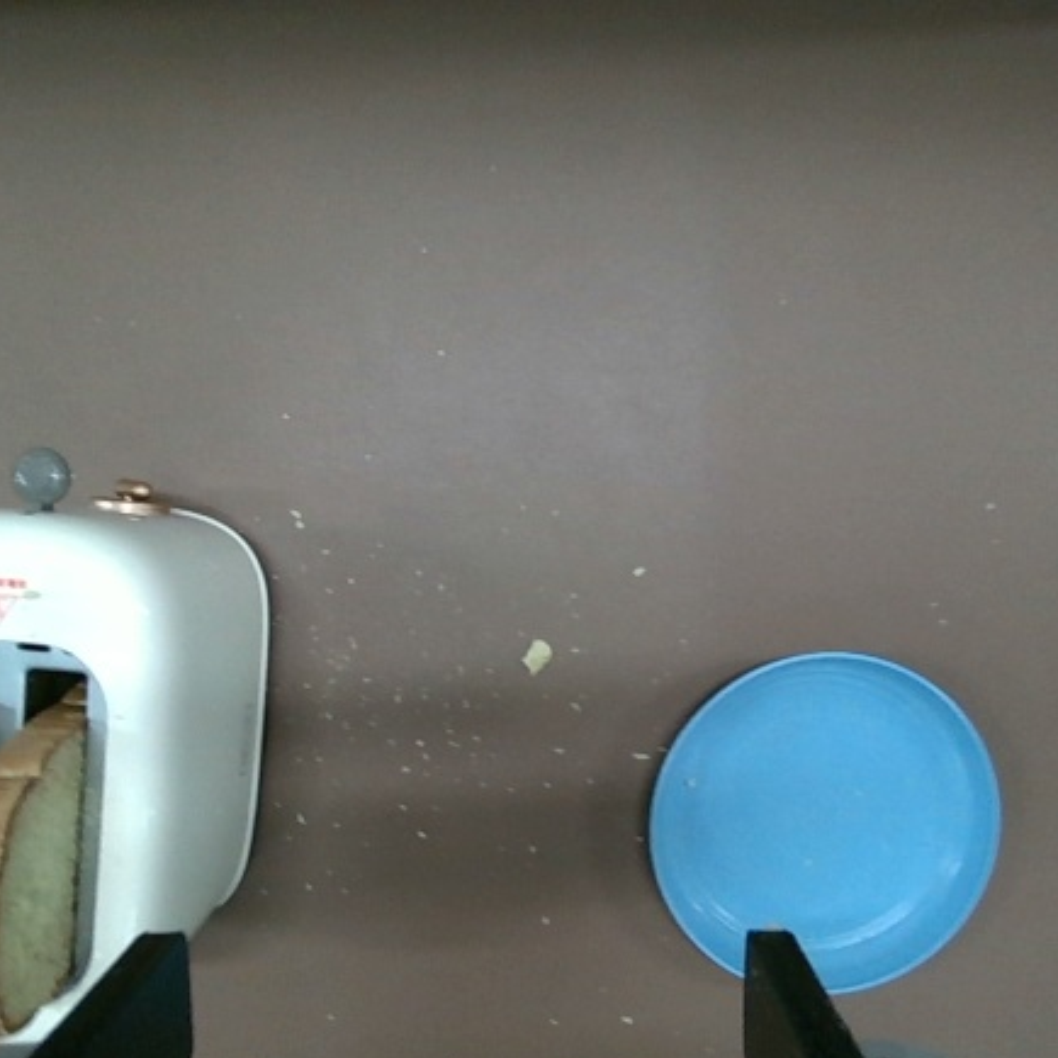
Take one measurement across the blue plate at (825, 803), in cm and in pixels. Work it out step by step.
Physical size ≈ 19.7 cm
Edge pixels: (657, 788), (996, 850)
Apparent size = sqrt((996 - 657)^2 + (850 - 788)^2) = 345 px
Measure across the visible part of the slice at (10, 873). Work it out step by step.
Physical size ≈ 10.4 cm
Edge pixels: (3, 1036), (16, 737)
Apparent size = sqrt((16 - 3)^2 + (1036 - 737)^2) = 299 px
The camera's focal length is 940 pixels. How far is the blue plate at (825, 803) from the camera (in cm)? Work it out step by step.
Distance = focal length * physical size / apparent size = 940 * 19.7 / 345 = 53.7 cm
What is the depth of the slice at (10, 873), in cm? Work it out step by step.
Distance = focal length * physical size / apparent size = 940 * 10.4 / 299 = 32.7 cm
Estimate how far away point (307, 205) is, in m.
0.518
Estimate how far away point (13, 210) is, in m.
0.515
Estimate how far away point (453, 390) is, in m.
0.528
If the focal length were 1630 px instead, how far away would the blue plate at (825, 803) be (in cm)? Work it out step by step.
Distance = focal length * physical size / apparent size = 1630 * 19.7 / 345 = 93.1 cm
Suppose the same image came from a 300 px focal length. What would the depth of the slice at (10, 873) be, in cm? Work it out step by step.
Distance = focal length * physical size / apparent size = 300 * 10.4 / 299 = 10.4 cm
